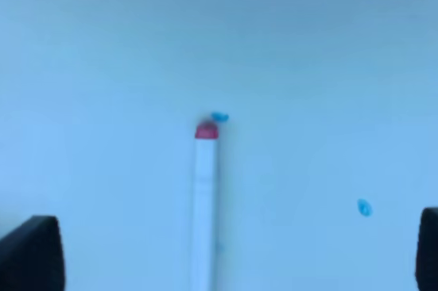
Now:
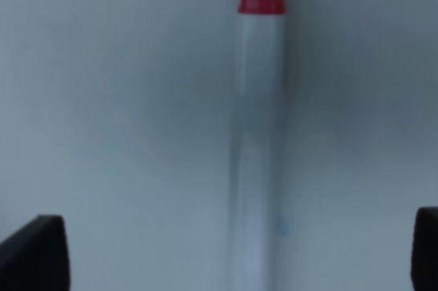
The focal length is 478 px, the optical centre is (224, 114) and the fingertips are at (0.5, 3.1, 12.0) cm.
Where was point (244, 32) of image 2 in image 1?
[197, 147]
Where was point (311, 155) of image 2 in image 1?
[235, 207]
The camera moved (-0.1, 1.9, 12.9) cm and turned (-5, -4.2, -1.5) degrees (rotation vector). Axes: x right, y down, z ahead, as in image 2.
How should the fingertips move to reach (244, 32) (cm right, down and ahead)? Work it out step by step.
Match in image 1: (197, 147)
Lens distortion: small
With the camera's turn undone = (197, 147) rotated by (5, 4.2, 1.5) degrees = (232, 105)
Shift in y = 105 - 32 = 73 px
Pixels from centre = 105 - 114 = -9 px
Depth = (focal length * move down - pixels from centre * move ahead) / shift = (478 * 1.9 - (-9) * 12.9) / 73 = (908.2 - (-116.1)) / 73 = 1024.3 / 73 = 14.0 cm
Right of the camera = (x - centre x) * depth / focal length = (244 - 224) * 14.0 / 478 = 0.6 cm
Down from the camera = (y - centre y) * depth / focal length = (32 - 114) * 14.0 / 478 = -2.4 cm
Offset = (right, down, depth) - fingertips = (0.6, -2.4, 14.0) - (0.5, 3.1, 12.0) = (0.1, -5.5, 2.0) cm
Between the fingers? no
